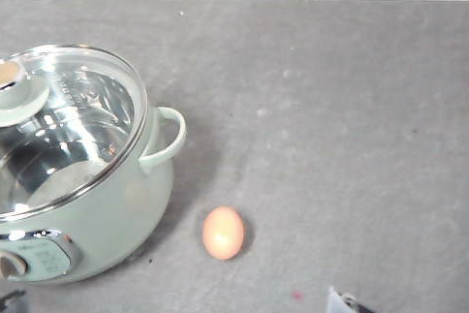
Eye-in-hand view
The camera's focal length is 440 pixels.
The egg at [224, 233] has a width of 4 cm.
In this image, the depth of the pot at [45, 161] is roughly 52 cm.
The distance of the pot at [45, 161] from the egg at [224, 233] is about 24 cm.
